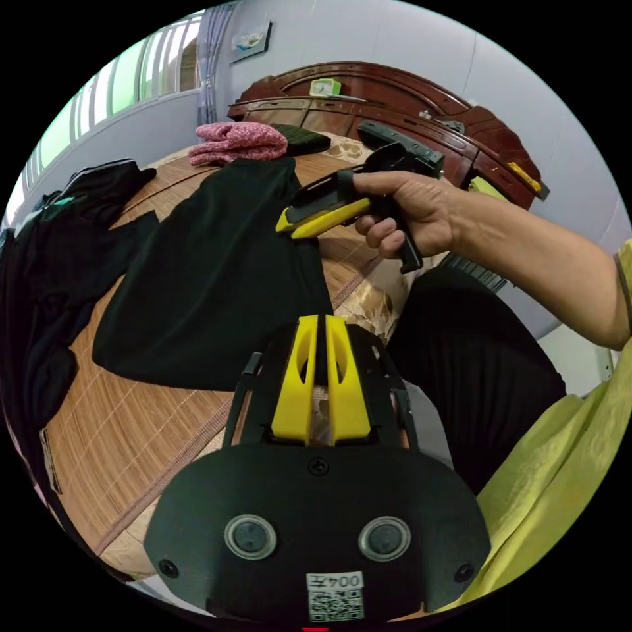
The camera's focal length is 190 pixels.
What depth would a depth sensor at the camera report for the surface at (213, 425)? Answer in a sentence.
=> I'd estimate 0.182 m.
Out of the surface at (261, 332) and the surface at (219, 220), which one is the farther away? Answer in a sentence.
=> The surface at (219, 220) is further away.
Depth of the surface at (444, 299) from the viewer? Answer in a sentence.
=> Its depth is about 0.321 m.
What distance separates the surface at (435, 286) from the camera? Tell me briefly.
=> Depth: 0.346 m.
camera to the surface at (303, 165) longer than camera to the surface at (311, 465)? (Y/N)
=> Y
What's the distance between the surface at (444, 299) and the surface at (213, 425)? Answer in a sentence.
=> I get 0.438 m.
